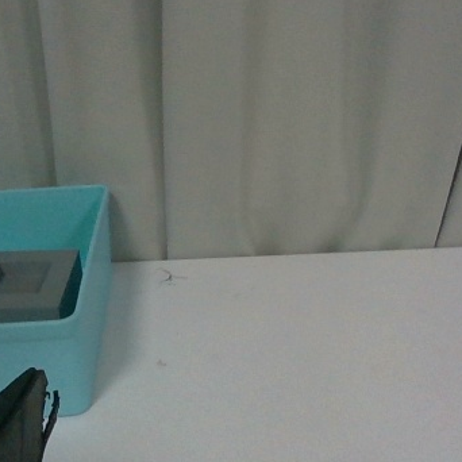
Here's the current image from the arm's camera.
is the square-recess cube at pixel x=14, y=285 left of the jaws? Yes.
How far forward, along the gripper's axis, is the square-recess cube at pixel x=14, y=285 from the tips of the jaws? About 311 mm.
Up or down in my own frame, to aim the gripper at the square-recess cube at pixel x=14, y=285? Down.
